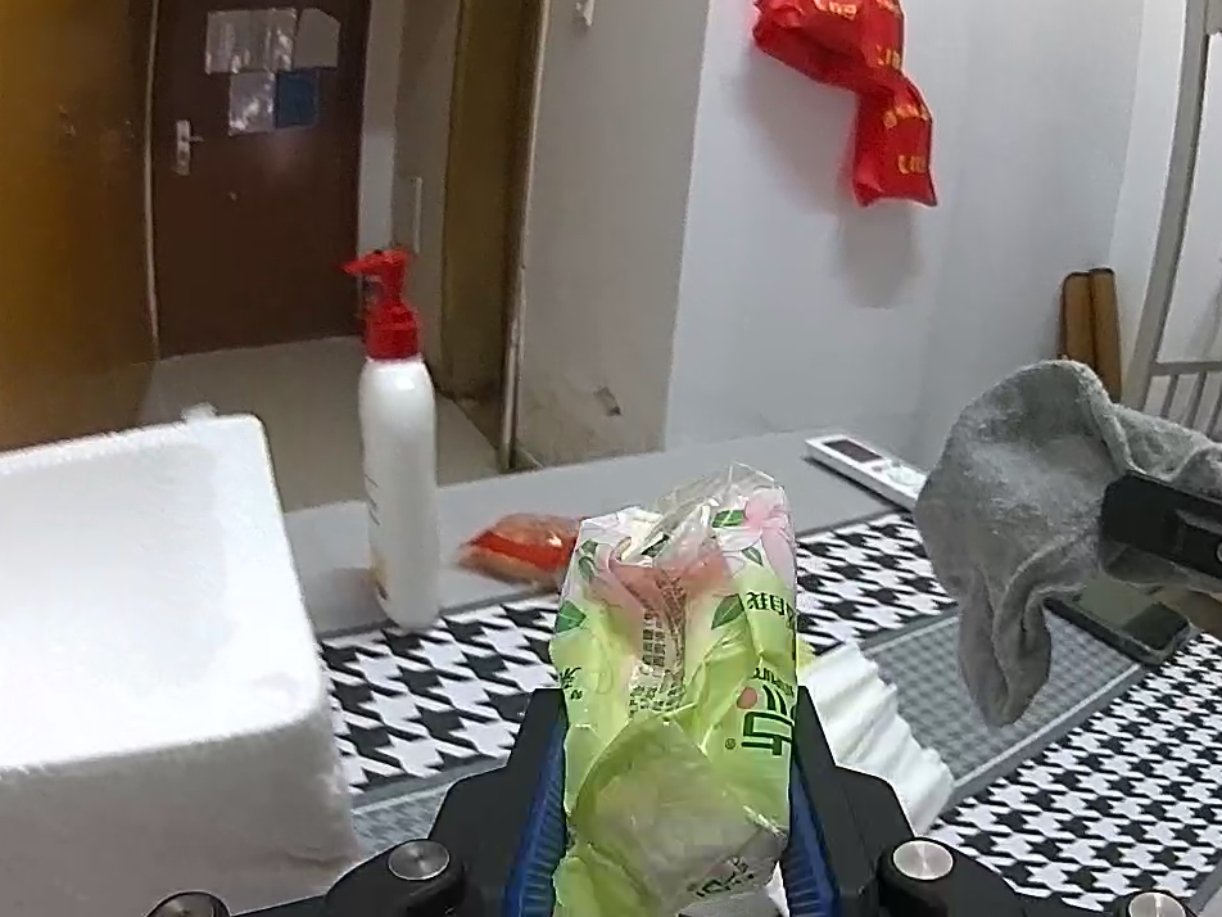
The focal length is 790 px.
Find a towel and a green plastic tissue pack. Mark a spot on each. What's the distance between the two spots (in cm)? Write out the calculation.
Towel: at (1014, 496), depth ≈ 21.0 cm
Green plastic tissue pack: at (671, 646), depth ≈ 11.6 cm
Difference in the image plane ≈ 10.1 cm
Depth difference = 21.0 − 11.6 = 9.4 cm
Distance = √(difference in the image plane² + depth difference²) = √(10.1² + 9.4²) = 13.8 cm
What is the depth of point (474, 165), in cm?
259.3
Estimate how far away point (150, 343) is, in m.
3.014
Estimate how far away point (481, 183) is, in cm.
262.7
